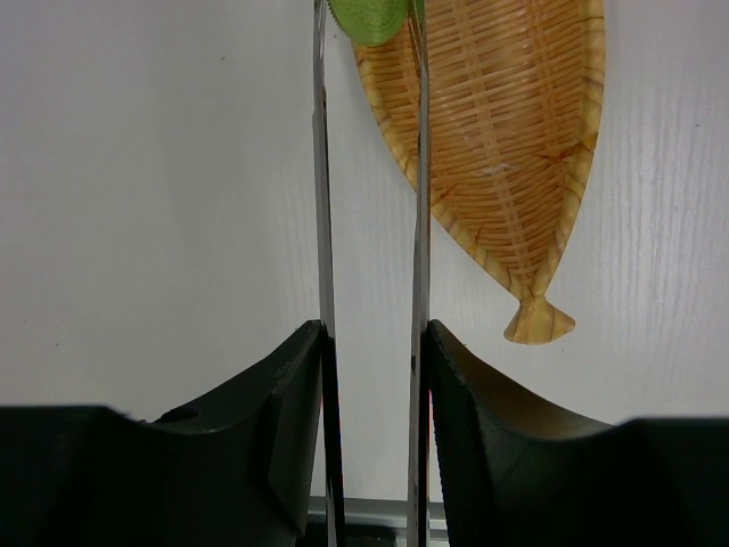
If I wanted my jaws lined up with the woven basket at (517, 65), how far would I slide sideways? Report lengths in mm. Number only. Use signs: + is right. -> 68
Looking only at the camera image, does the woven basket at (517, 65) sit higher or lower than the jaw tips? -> Higher
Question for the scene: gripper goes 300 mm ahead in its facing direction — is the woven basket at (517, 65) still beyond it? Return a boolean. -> False
